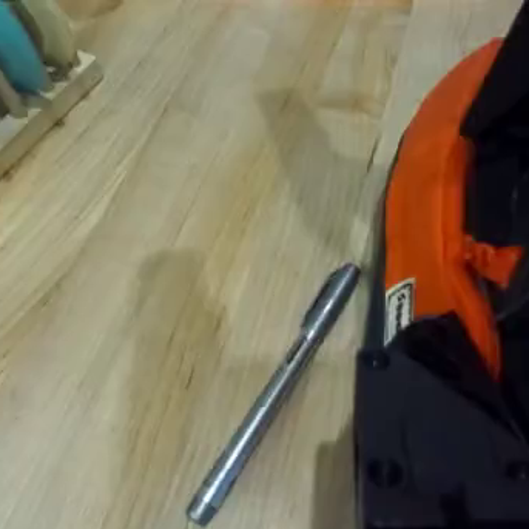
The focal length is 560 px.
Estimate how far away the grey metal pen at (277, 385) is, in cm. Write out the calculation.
Physical size ~ 13.9 cm
Endpoints: (194, 520), (352, 266)
Size in the image = sqrt((352 - 194)**2 + (520 - 266)**2) = 299 px
Depth = focal length * physical size / size in the image = 560 * 13.9 / 299 = 26.0 cm
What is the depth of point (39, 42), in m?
0.317
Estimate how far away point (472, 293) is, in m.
0.190
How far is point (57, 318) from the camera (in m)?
0.279
